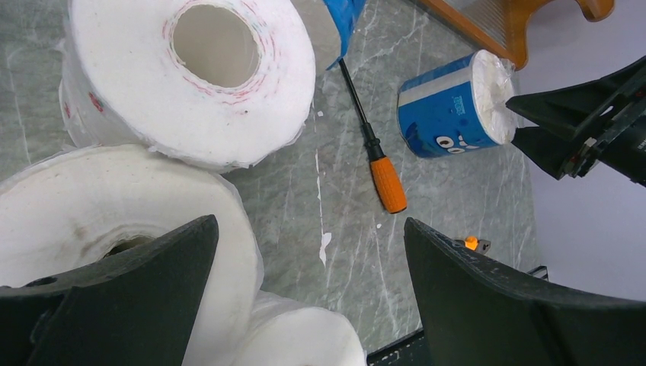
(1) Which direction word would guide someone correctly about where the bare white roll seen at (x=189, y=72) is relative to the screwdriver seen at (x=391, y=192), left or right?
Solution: left
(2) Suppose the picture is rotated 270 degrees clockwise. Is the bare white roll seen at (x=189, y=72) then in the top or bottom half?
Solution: bottom
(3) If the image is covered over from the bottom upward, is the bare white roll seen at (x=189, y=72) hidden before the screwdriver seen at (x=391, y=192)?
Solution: no
